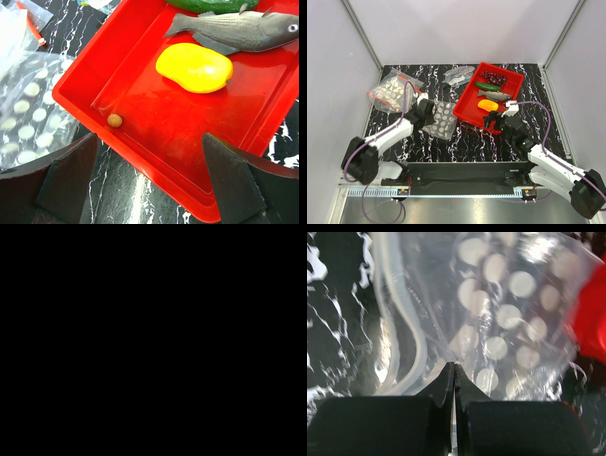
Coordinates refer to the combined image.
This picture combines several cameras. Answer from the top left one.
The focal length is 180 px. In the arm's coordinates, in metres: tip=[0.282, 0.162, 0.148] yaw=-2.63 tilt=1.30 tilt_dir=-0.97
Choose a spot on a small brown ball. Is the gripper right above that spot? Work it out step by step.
Small brown ball: at (114, 120)
Going straight down, the gripper lands at: (180, 161)
Offset right in the picture ≈ -0.099 m
Offset up in the picture ≈ 0.069 m
Picture right, in the arm's axes = (cos(yaw), sin(yaw)) = (cos(-2.63), sin(-2.63)) = (-0.872, -0.490)
Picture up, in the arm's axes = (-sin(yaw), cos(yaw)) = (0.490, -0.872)
Move = offset right * picture right + offset up * picture up = -0.099 * (-0.872, -0.490) + 0.069 * (0.490, -0.872) = (0.120, -0.012) m
New position = tip + move = (0.282, 0.162) + (0.120, -0.012) = (0.402, 0.150) m
Distance to move = sqrt(0.120^2 + (-0.012)^2) = 0.121 m
Lined up (within 0.02 m)? 0.121 >= 0.02, so no
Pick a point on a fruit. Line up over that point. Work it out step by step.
Fruit: at (194, 68)
Going straight down, the gripper lands at: (180, 161)
Offset right in the picture ≈ 0.038 m
Offset up in the picture ≈ 0.116 m
Picture right, in the arm's axes = (cos(yaw), sin(yaw)) = (cos(-2.63), sin(-2.63)) = (-0.872, -0.490)
Picture up, in the arm's axes = (-sin(yaw), cos(yaw)) = (0.490, -0.872)
Move = offset right * picture right + offset up * picture up = 0.038 * (-0.872, -0.490) + 0.116 * (0.490, -0.872) = (0.024, -0.120) m
New position = tip + move = (0.282, 0.162) + (0.024, -0.120) = (0.306, 0.042) m
Distance to move = sqrt(0.024^2 + (-0.120)^2) = 0.122 m
Lined up to begin with (within 0.02 m)? 0.122 >= 0.02, so no
